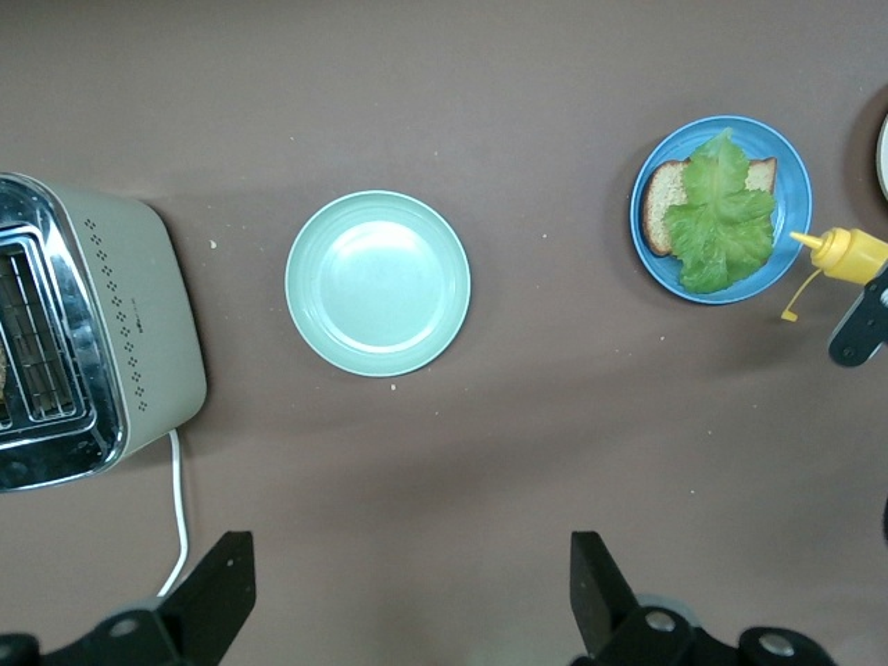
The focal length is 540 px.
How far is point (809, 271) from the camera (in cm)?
61.5
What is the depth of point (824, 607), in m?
0.68
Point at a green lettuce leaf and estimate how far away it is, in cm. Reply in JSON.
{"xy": [723, 229], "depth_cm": 57.0}
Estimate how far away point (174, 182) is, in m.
0.58
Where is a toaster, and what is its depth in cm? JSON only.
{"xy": [100, 354], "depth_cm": 42.6}
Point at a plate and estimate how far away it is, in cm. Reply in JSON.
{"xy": [378, 285], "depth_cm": 59.6}
